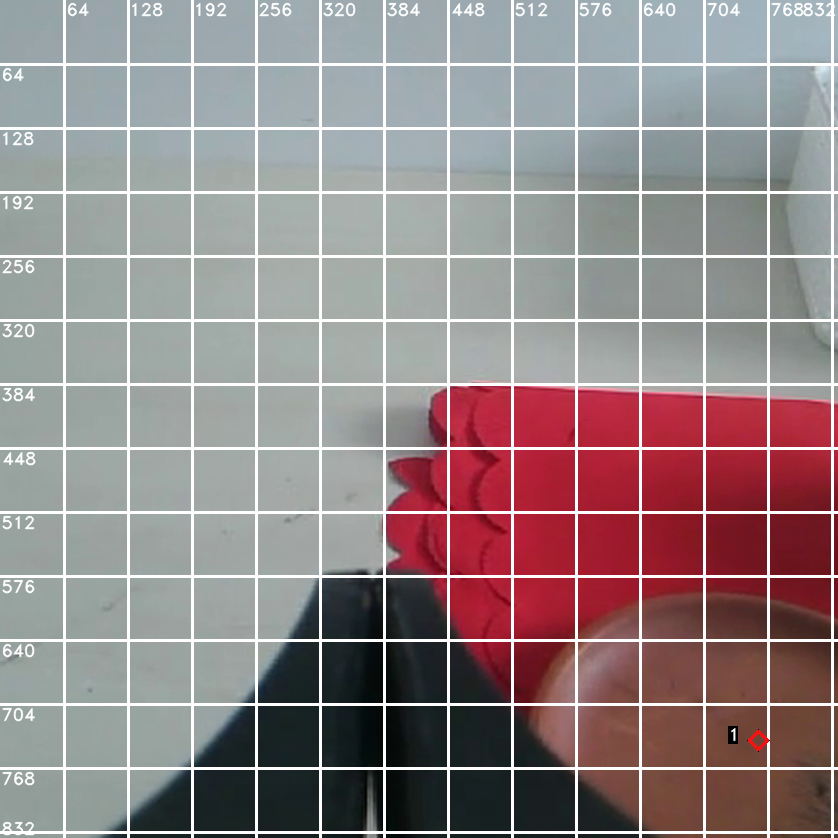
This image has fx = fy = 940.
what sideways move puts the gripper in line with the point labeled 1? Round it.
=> Right: 12 centimetres.
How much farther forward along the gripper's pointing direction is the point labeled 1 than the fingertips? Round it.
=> 13 centimetres.
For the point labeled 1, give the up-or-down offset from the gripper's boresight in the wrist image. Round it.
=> Down: 13 centimetres.
